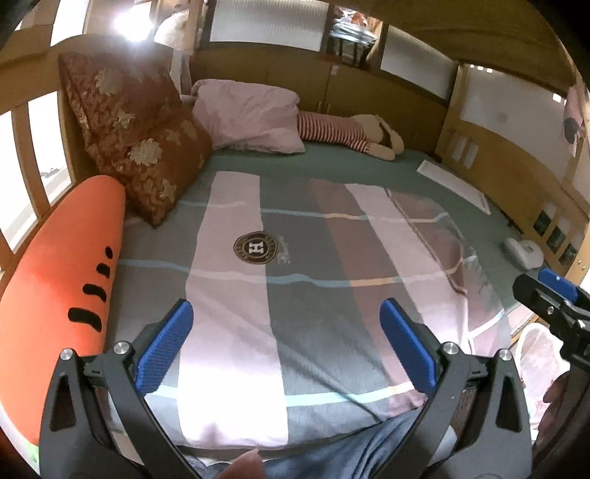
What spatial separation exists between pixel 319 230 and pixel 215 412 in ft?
1.33

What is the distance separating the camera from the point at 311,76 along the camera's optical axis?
1142 mm

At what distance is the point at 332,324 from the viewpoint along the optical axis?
323 millimetres

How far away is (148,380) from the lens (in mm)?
58

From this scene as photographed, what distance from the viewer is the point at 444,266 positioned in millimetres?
464

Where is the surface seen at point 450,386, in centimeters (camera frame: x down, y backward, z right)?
(4.7, -4.5, 5.1)

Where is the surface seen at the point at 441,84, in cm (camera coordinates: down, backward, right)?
(-123.6, -117.8, 125.1)

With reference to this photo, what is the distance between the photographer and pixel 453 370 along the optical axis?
0.05m

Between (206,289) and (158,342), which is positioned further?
(206,289)

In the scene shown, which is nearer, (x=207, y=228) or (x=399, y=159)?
(x=207, y=228)

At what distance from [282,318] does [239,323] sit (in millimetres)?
64

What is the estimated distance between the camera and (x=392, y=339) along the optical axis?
9.2cm

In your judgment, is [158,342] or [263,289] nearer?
[158,342]

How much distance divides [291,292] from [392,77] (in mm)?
1638

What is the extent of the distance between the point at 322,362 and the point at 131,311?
0.29 meters

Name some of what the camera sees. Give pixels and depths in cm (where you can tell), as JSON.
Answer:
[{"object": "brown flowered cushion", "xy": [136, 136], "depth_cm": 37.6}, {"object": "orange carrot-shaped cushion", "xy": [63, 280]}, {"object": "striped plush toy", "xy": [350, 135], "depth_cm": 106.9}, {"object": "bin", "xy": [535, 354]}, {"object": "pink pillow", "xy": [251, 118], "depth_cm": 82.1}, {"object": "striped blanket", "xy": [313, 280], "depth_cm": 38.6}]

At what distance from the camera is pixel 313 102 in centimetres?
125.0

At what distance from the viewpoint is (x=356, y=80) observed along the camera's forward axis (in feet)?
3.84
